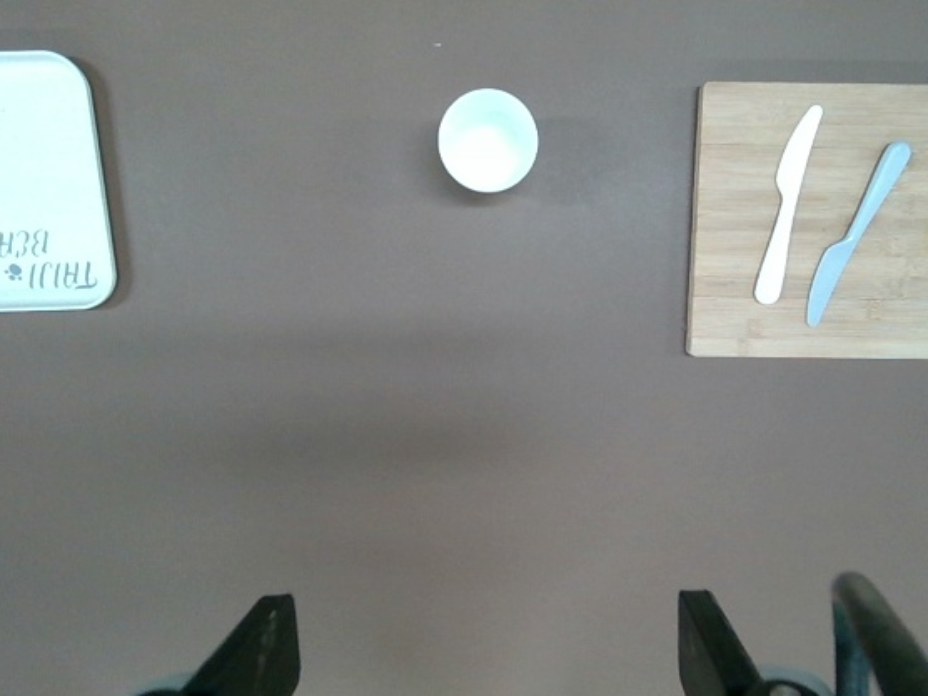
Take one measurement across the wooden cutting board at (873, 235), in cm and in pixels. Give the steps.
Actual span ≈ 23.7 cm
Edge pixels: (872, 356), (876, 85)
Span in pixels = √((876 − 872)² + (356 − 85)²) = 271 px
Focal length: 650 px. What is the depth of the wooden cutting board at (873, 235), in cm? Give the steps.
Distance = focal length × actual span ÷ span in pixels = 650 × 23.7 ÷ 271 = 56.8 cm
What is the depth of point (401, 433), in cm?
61.5
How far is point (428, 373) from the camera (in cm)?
60.6
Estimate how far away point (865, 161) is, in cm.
56.2
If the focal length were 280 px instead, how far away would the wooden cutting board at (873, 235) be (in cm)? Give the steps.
Distance = focal length × actual span ÷ span in pixels = 280 × 23.7 ÷ 271 = 24.5 cm
